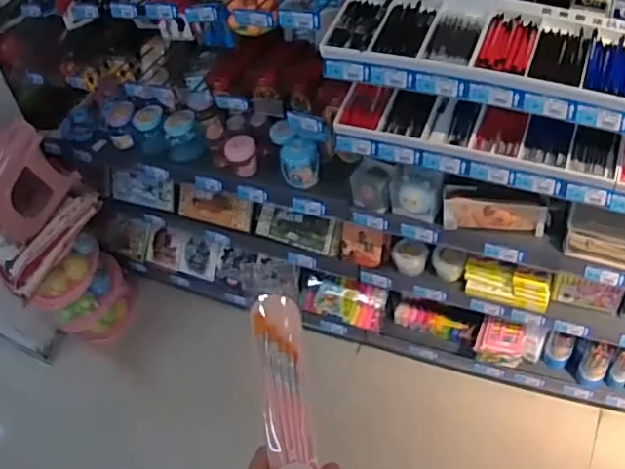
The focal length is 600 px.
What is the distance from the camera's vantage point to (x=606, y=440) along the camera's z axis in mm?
1646

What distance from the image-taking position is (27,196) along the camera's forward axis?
6.515 feet

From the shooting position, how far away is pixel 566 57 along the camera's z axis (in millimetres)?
1000

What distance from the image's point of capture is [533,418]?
70.27 inches

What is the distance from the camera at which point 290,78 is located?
5.168 ft

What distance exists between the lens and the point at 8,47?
1.879 metres

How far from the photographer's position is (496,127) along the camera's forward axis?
47.98 inches
